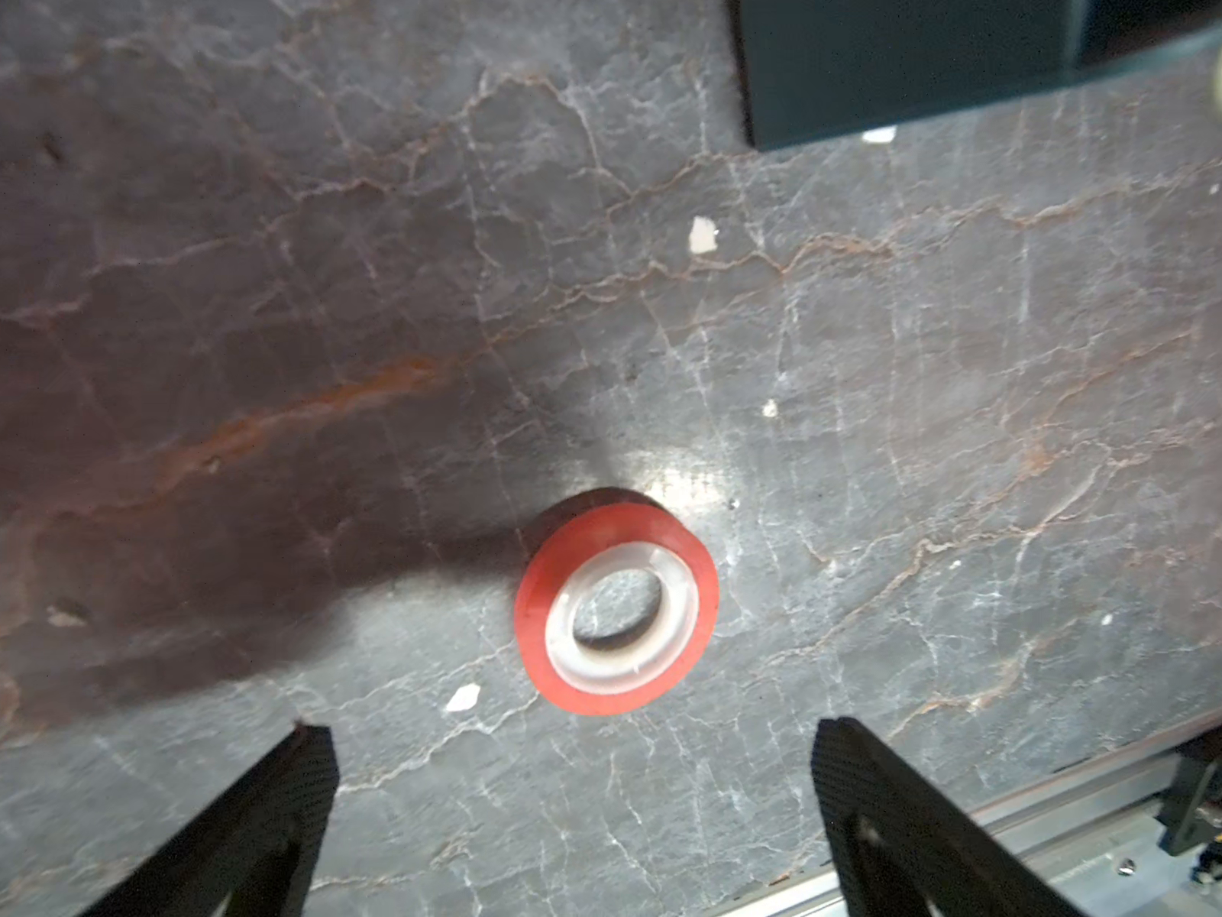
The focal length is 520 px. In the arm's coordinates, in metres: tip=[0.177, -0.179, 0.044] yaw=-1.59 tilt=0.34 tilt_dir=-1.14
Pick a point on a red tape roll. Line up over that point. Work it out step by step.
Red tape roll: at (614, 539)
Where the gripper would land: (539, 648)
Gap right in the picture ≈ 0.018 m
Gap up in the picture ≈ 0.023 m
Picture right, in the arm's axes = (cos(yaw), sin(yaw)) = (cos(-1.59), sin(-1.59)) = (-0.019, -1.000)
Picture up, in the arm's axes = (-sin(yaw), cos(yaw)) = (1.000, -0.019)
Move = gap right × picture right + gap up × picture up = 0.018 × (-0.019, -1.000) + 0.023 × (1.000, -0.019) = (0.023, -0.018) m
New position = tip + move = (0.177, -0.179) + (0.023, -0.018) = (0.200, -0.197) m
Distance to move = √(0.023² + (-0.018)²) = 0.029 m
Lined up already (within 0.02 m)? 0.029 ≥ 0.02, so no
